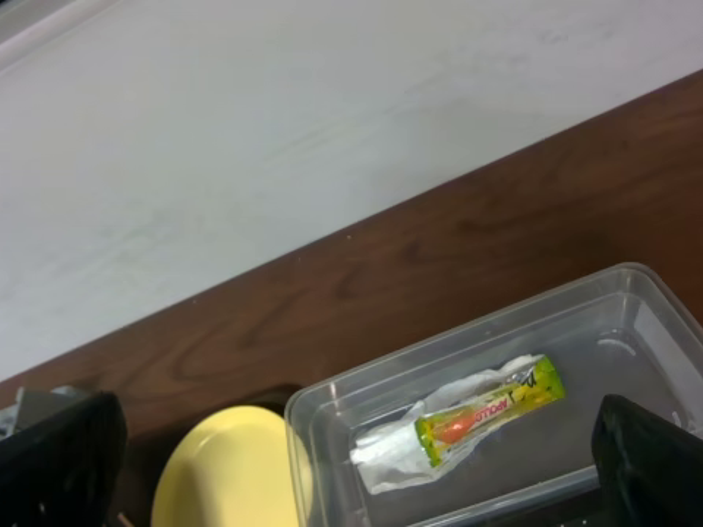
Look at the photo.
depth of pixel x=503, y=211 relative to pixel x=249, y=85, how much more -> roughly 10.3 centimeters
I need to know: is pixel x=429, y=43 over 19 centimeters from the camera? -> yes
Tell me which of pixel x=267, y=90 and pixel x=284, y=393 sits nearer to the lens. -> pixel x=267, y=90
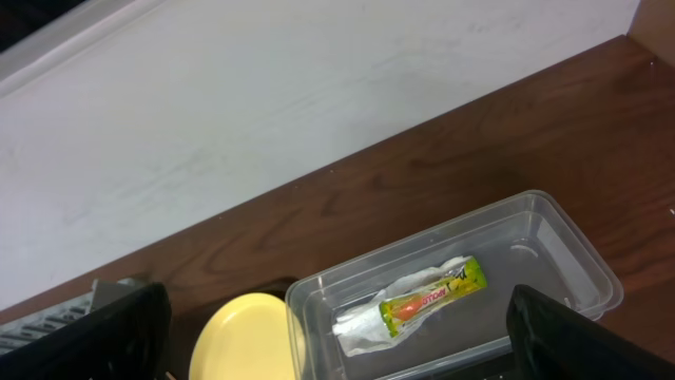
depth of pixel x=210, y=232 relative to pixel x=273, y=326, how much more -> roughly 15.8 centimeters
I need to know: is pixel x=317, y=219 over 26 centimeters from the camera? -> yes
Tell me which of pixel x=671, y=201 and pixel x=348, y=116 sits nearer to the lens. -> pixel x=671, y=201
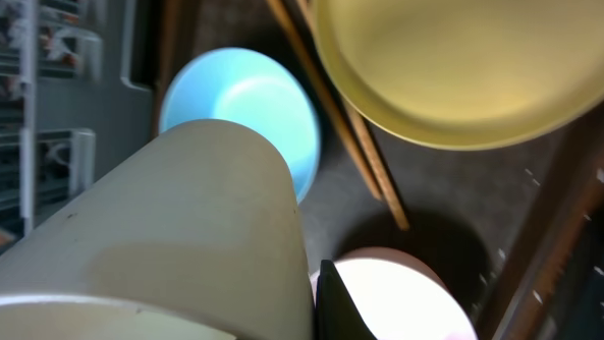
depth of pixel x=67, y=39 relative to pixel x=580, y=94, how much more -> roughly 3.6 centimeters
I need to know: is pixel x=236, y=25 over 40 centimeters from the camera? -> no
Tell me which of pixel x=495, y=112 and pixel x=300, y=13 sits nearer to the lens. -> pixel x=495, y=112
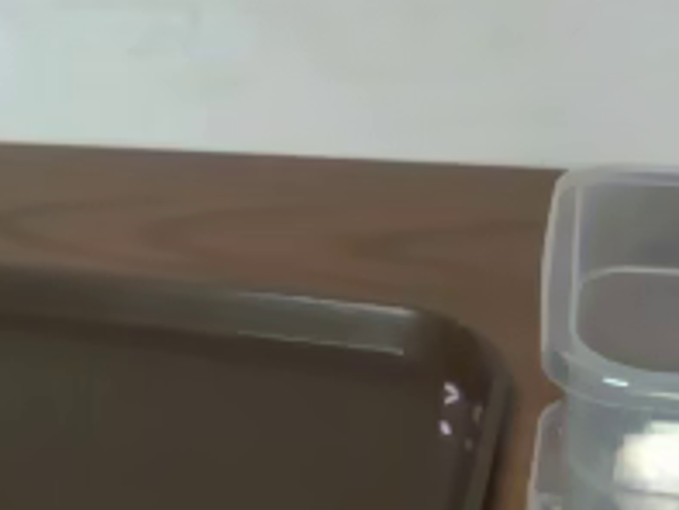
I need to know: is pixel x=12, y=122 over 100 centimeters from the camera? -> no
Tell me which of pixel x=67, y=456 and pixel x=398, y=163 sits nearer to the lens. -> pixel x=67, y=456
